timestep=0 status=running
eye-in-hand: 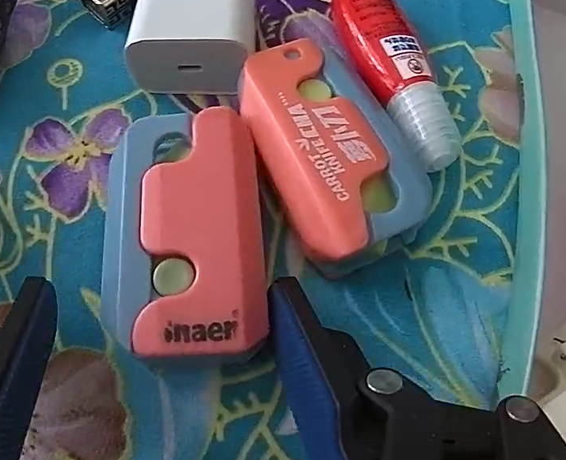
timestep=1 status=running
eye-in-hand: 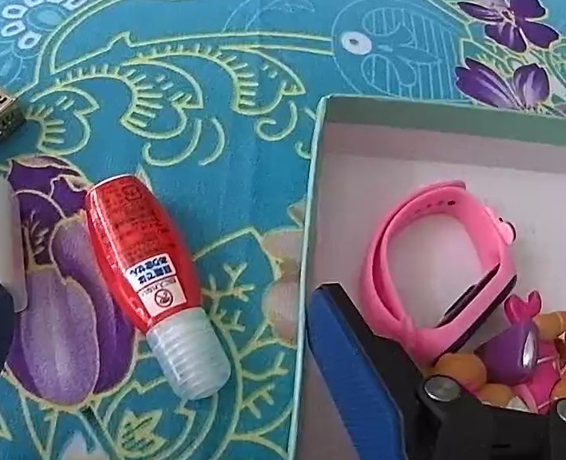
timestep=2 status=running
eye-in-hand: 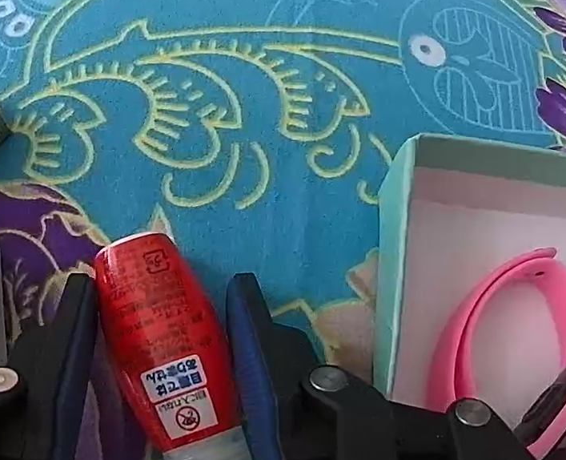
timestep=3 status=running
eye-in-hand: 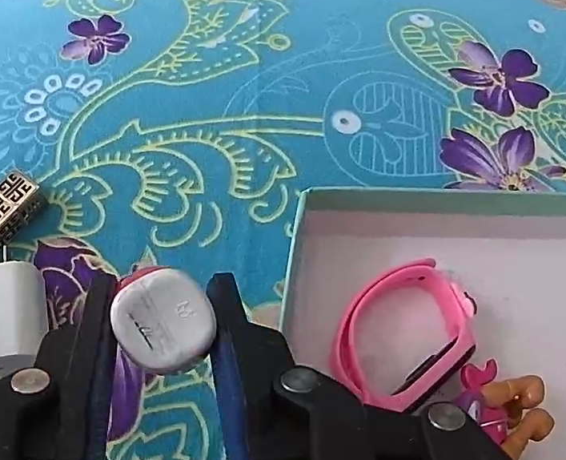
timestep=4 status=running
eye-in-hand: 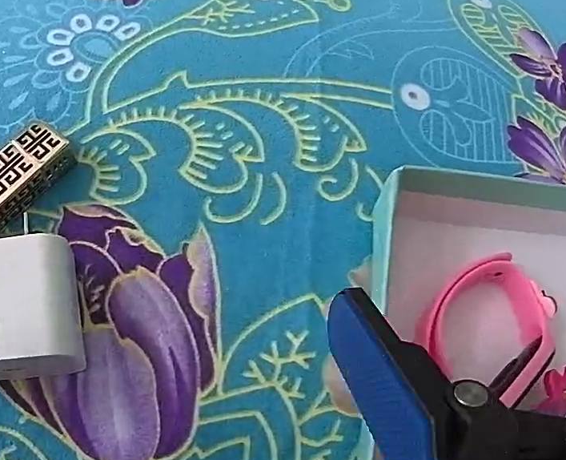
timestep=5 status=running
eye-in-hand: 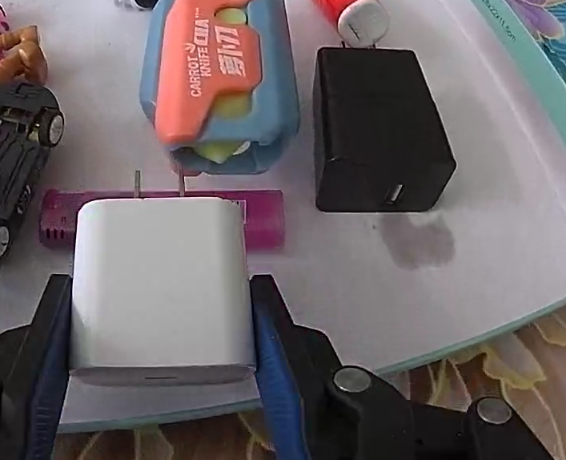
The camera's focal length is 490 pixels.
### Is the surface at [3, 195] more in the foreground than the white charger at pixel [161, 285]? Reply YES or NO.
NO

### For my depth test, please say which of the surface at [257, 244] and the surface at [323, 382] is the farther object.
the surface at [257, 244]

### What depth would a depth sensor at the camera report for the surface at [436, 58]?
20.2 cm

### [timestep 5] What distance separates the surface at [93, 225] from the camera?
10.9 cm

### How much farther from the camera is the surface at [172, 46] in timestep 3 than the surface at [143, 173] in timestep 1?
8.7 cm

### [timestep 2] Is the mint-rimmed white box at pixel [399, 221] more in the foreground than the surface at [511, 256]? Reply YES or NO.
YES

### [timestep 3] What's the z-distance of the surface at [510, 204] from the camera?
19.9 cm

